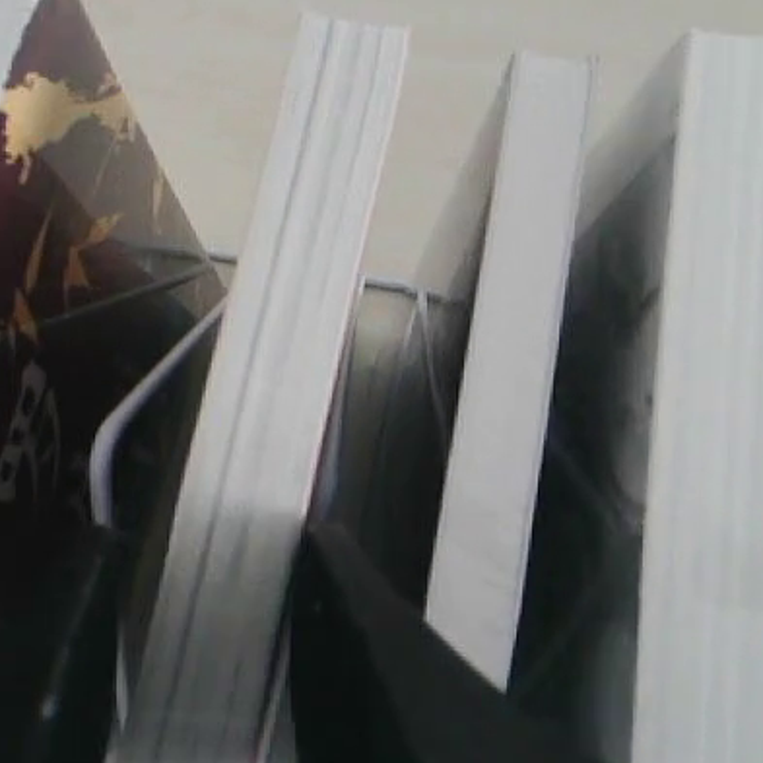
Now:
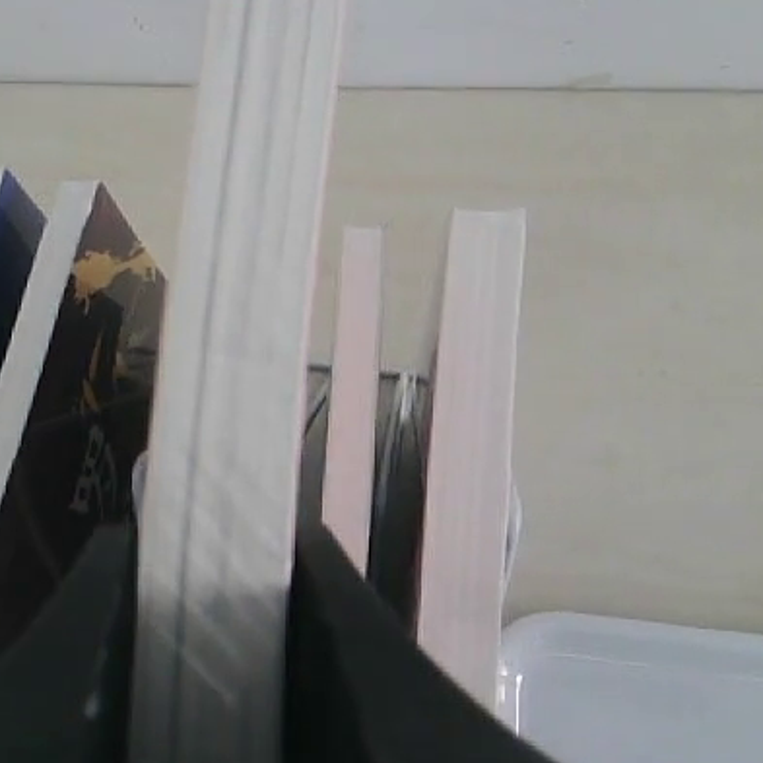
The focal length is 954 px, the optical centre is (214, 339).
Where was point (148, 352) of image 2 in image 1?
[123, 254]
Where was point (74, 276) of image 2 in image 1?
[5, 115]
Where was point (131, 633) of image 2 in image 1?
on the gripper
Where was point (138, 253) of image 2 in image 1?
[112, 93]
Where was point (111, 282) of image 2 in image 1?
[67, 133]
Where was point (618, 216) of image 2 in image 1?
hidden
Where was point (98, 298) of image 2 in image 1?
[44, 157]
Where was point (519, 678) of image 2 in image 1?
hidden
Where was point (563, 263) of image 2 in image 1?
hidden
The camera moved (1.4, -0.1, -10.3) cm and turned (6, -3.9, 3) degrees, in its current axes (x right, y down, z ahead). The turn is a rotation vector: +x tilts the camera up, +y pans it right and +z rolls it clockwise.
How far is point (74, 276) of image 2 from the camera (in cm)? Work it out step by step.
In image 1: (5, 115)
Lens distortion: small
Corrected for the turn = (5, 115) rotated by (-6, 3.9, -3) degrees = (67, 230)
Disparity in y = 230 − 276 = -46 px
Pixels from centre = 230 − 339 = -109 px
Depth = (focal length × move down − pixels from centre × move ahead) / disparity = (954 × (-0.1) − (-109) × (-10.3)) / (-46) = (-95.4 − 1122.7) / (-46) = -1218.1 / (-46) = 26.5 cm
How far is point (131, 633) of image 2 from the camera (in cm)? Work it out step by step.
In image 1: it moves with the camera, so can't triangulate
Depth by eye ≈ 9.1 cm
